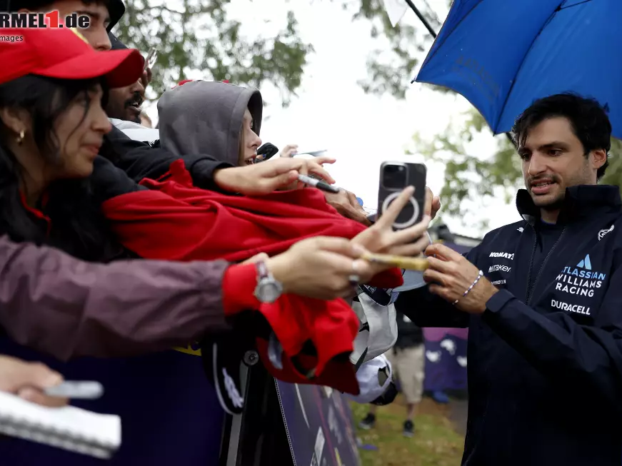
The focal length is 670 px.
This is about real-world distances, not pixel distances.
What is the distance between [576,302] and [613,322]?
15 cm

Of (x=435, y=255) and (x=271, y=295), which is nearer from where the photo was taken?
(x=271, y=295)

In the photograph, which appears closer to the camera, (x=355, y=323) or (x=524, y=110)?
(x=355, y=323)

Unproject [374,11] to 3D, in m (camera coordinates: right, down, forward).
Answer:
(1.03, -3.59, 10.81)

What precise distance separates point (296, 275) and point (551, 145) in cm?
184

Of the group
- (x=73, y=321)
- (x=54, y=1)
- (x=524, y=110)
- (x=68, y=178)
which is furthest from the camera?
(x=524, y=110)

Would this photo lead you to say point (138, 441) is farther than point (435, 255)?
No

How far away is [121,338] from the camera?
1.34m

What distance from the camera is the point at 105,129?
160cm

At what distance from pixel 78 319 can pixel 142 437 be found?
0.64m

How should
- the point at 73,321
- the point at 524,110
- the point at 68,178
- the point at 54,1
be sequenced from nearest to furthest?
the point at 73,321 → the point at 68,178 → the point at 54,1 → the point at 524,110

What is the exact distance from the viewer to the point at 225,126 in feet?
6.59

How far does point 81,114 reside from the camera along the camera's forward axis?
155 centimetres

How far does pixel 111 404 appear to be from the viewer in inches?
69.7

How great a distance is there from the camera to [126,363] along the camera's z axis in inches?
71.2

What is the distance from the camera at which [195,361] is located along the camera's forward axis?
79.6 inches

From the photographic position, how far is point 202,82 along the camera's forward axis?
209 cm

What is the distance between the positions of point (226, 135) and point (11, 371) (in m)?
0.98

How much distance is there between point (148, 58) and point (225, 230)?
1895 mm

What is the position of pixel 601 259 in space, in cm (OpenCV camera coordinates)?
(110, 10, 251)

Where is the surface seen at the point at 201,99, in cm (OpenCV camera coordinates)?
(-33, -41, 202)

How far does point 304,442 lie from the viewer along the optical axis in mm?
2141

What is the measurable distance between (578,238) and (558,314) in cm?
39
